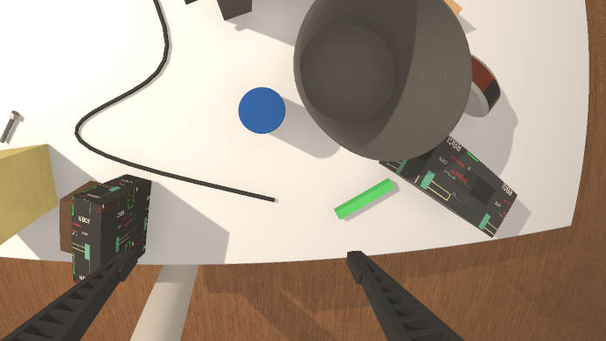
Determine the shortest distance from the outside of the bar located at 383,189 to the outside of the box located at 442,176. 10mm
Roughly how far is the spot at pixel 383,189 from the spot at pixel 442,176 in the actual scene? 100mm
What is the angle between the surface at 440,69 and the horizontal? 82°
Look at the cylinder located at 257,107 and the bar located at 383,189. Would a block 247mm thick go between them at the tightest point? No
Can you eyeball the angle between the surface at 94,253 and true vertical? 79°
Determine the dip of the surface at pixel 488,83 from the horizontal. 1°
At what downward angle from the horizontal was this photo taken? 74°
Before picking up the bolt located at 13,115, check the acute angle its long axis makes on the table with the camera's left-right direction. 48°
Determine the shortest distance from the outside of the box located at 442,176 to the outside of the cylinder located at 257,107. 137mm
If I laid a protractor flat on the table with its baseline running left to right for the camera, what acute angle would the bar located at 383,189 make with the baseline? 28°
